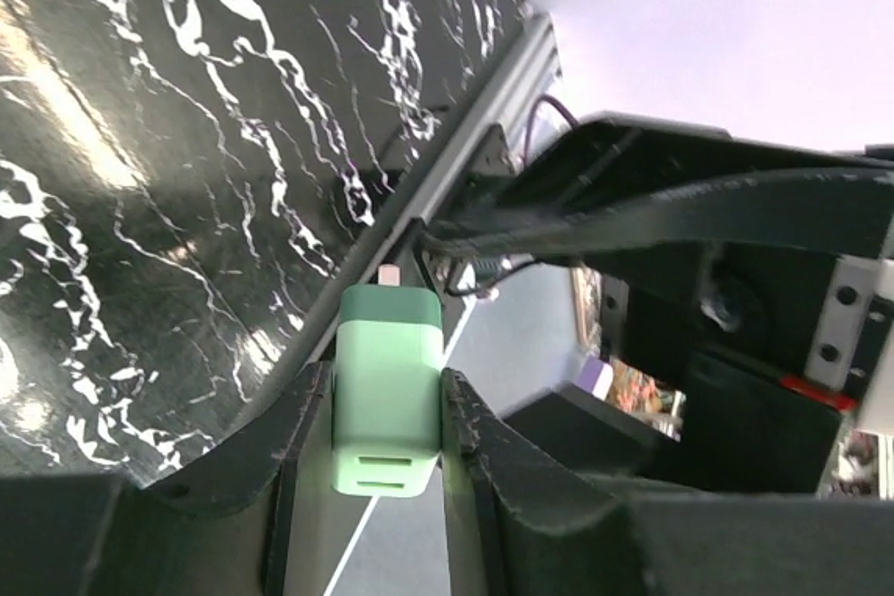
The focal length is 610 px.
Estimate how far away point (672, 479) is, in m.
0.21
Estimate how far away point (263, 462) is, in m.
0.08
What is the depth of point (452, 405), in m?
0.11
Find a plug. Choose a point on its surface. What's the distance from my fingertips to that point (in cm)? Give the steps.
Where the fingertips would meet: at (388, 377), depth: about 14.9 cm
Plug: at (389, 402), depth: about 14.2 cm
Forward = object depth - fingertip depth = 14.2 - 14.9 = -0.7 cm
Right of the fingertips: about 0.0 cm
Down from the fingertips: about 0.5 cm
Distance = sqrt(forward^2 + right^2 + down^2) = sqrt((-0.7)^2 + 0.0^2 + 0.5^2) = 0.9 cm
